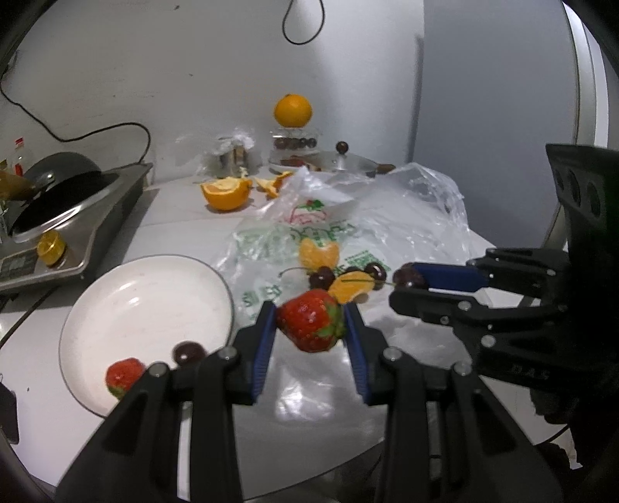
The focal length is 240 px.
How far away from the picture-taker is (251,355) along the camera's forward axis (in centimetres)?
7.8

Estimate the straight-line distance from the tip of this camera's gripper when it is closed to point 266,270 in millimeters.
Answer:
143

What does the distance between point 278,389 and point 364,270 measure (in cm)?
15.4

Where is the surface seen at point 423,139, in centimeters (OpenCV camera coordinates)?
(34.8, -33.5, 59.8)

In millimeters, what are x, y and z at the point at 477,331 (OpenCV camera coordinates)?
(81, 39, 87)

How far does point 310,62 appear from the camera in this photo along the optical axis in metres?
0.56

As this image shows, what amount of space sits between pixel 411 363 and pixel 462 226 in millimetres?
265

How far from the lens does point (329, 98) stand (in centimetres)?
65.1

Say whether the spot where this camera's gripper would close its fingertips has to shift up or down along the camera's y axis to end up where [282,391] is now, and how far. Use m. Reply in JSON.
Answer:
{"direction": "down", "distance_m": 0.070}

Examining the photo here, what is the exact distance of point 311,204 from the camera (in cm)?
28.6

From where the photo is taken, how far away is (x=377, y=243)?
329 millimetres

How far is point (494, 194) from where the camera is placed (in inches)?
17.61

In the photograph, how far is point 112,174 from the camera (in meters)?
0.35

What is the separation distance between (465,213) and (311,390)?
0.28m

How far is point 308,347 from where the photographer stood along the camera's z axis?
0.10 m

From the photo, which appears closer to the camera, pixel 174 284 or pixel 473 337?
pixel 473 337

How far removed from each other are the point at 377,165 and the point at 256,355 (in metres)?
0.49

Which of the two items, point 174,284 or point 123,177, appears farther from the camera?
point 123,177

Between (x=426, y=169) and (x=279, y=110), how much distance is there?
0.39m

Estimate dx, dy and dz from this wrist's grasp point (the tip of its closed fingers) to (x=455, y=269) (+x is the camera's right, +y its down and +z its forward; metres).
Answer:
(0.098, -0.022, 0.004)

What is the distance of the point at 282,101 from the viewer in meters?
0.49

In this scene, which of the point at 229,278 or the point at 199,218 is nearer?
the point at 229,278

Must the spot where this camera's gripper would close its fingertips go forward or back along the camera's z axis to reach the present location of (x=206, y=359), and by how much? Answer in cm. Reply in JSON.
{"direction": "back", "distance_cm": 5.8}

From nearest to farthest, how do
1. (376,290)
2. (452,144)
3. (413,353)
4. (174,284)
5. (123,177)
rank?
(413,353), (174,284), (376,290), (123,177), (452,144)

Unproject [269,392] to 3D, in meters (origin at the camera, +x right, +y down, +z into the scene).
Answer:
(-0.028, 0.105, 0.150)

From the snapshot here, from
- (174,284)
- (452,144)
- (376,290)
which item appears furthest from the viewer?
(452,144)
